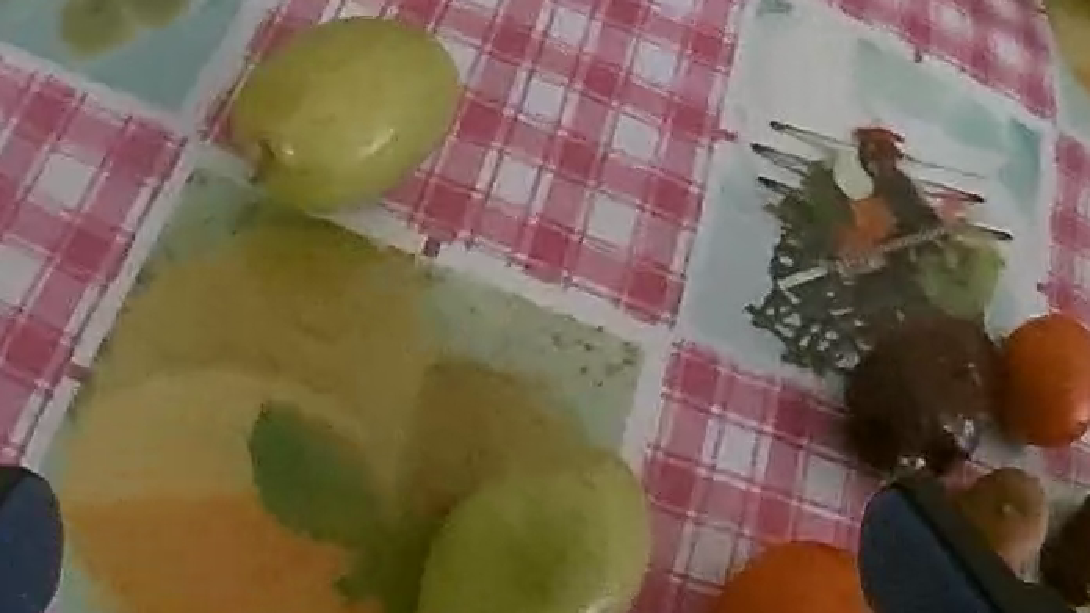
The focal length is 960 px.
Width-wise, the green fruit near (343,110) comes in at 0.049 m.
